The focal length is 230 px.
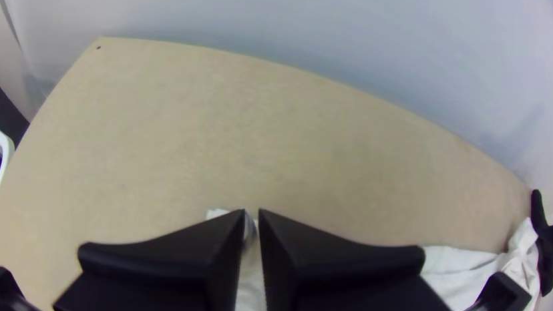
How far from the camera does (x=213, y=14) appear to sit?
0.240 m

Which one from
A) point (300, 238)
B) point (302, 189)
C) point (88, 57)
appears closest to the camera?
point (300, 238)

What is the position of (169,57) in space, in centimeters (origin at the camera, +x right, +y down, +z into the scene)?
(-12.5, -11.9, 23.8)

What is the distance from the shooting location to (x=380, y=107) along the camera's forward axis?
0.870ft

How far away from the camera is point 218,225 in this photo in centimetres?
7.6

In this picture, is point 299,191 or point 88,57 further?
point 88,57

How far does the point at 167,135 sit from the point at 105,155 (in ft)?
0.213

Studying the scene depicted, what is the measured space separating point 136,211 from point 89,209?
0.048 metres

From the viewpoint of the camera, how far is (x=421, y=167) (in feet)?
0.775

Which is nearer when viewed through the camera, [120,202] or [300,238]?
[300,238]

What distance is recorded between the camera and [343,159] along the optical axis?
8.53 inches

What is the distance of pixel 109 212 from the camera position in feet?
0.486

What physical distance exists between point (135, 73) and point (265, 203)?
0.206m

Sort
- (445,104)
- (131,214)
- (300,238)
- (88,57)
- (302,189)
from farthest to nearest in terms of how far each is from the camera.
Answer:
(445,104) > (88,57) > (302,189) > (131,214) > (300,238)

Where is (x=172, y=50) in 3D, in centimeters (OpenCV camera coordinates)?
(-12.6, -13.3, 24.5)

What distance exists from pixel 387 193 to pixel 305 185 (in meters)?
0.088

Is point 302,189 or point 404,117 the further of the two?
point 404,117

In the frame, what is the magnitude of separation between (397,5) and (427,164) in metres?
0.190

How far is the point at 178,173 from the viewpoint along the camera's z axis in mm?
178

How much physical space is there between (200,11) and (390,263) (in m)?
0.306

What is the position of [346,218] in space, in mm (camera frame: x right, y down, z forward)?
(62, 54, 189)

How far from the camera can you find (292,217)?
0.181 metres

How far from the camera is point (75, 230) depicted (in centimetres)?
13.2
